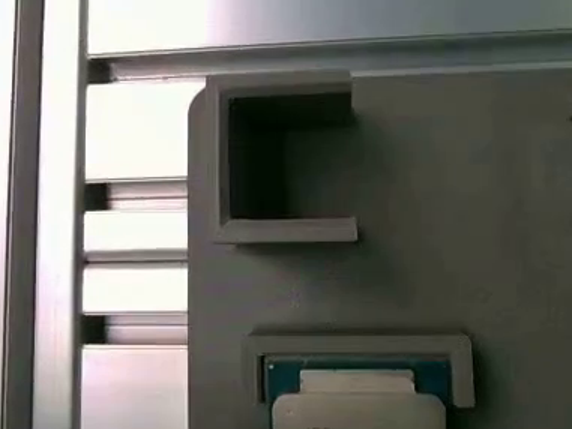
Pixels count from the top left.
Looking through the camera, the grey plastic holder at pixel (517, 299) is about 158 millimetres away.
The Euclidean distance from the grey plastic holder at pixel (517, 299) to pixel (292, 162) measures 70 millimetres.
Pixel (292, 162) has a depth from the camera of 166 millimetres.
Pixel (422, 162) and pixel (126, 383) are 126 millimetres apart.
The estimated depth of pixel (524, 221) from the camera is 159 millimetres.
